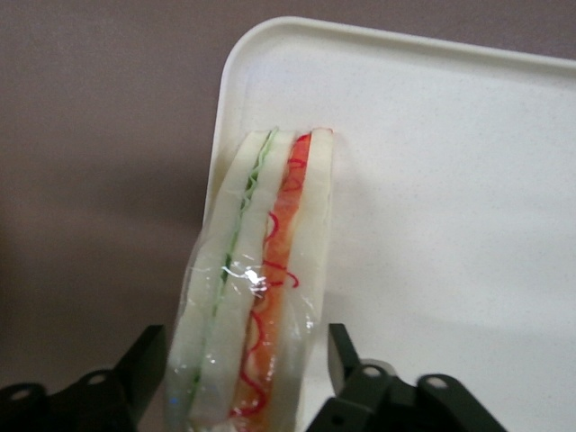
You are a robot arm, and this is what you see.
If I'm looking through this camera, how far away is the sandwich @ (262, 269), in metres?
0.137m
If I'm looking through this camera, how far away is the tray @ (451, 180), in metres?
0.184m
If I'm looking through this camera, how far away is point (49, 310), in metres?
0.242m
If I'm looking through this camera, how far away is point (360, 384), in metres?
0.105m
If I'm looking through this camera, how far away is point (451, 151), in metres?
0.180m
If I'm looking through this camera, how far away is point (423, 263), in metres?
0.195m
